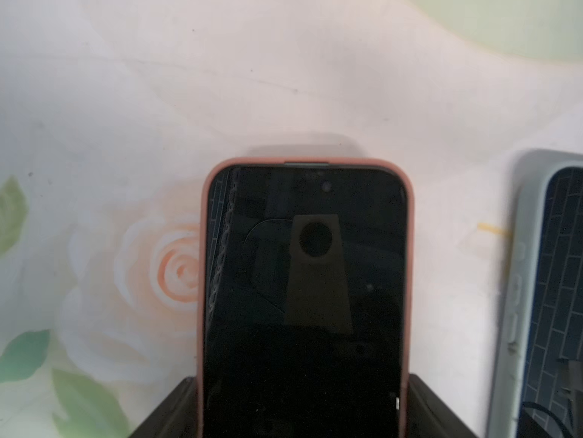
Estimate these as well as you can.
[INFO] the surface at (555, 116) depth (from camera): 10.7 centimeters
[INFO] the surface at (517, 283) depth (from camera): 9.5 centimeters
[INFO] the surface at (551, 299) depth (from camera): 9.1 centimeters
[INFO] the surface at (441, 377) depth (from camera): 9.7 centimeters
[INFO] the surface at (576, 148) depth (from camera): 10.6 centimeters
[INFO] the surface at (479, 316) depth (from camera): 9.9 centimeters
